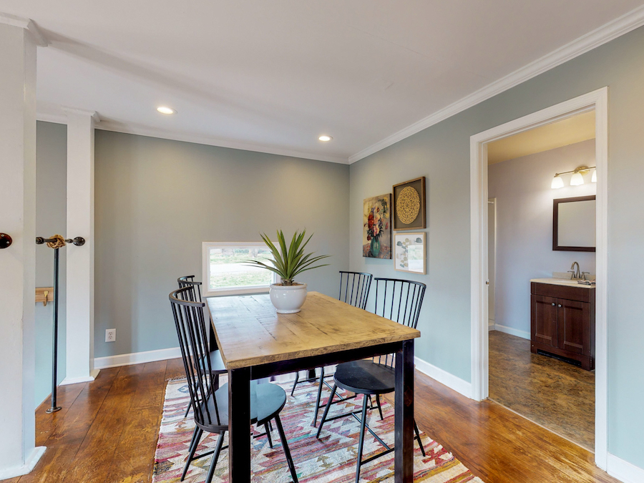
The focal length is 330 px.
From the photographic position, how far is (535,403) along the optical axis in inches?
94.1

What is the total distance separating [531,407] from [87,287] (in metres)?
3.90

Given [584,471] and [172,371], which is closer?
[584,471]

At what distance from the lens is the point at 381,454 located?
5.61ft

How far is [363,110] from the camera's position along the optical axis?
292cm

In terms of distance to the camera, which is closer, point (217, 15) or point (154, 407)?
point (217, 15)

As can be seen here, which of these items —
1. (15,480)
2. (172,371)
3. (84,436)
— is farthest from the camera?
(172,371)

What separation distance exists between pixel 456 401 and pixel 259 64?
9.46 feet

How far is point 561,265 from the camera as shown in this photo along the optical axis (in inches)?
145

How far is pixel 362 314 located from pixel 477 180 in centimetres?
146

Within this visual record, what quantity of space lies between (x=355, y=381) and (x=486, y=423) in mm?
1114

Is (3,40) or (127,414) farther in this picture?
(127,414)

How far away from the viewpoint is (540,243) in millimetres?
3934

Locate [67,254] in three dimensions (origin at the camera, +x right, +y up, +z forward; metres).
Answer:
(-2.24, -0.11, 3.22)

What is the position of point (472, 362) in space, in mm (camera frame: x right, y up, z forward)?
(1224, -972, 2511)

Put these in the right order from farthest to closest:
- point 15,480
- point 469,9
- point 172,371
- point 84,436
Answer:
point 172,371 → point 84,436 → point 15,480 → point 469,9

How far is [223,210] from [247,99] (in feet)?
4.91

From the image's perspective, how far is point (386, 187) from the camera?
373 centimetres

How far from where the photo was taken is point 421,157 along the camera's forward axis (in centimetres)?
316

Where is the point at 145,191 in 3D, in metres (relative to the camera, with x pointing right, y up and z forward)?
(-1.82, 0.53, 3.68)

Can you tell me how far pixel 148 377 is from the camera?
10.6ft

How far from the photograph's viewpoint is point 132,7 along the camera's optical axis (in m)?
1.79

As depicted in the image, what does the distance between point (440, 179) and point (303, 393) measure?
2.20 metres
